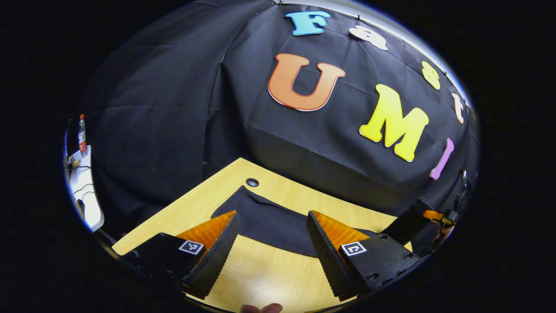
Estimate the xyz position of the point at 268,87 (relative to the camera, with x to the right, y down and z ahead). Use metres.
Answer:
(-0.038, -0.357, 0.530)

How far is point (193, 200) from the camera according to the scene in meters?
0.32

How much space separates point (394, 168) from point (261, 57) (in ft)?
2.76

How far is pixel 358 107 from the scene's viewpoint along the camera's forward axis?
1.497 feet

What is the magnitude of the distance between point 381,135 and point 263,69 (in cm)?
60.8

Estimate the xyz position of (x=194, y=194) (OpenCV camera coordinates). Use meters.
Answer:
(-0.238, 0.115, 0.339)

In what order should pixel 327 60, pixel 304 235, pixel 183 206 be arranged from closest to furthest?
pixel 183 206 → pixel 304 235 → pixel 327 60

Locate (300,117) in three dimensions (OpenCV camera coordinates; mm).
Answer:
(95, -196, 537)

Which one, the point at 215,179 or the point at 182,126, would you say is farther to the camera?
the point at 182,126

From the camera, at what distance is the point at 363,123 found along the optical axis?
1.533 ft

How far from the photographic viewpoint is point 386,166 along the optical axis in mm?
477

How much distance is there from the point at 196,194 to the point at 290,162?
405mm

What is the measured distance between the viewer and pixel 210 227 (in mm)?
98

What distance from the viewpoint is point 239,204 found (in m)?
0.37

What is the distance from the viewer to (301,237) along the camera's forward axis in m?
0.32

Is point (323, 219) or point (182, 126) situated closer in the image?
point (323, 219)

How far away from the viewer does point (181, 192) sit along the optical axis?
65.9cm

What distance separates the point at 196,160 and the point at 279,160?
442 mm

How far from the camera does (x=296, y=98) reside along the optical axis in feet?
1.70

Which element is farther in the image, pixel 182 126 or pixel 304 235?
pixel 182 126

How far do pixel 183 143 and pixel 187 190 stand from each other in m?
0.32

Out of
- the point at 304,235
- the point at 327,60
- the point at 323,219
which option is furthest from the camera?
the point at 327,60

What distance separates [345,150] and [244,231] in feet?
1.61
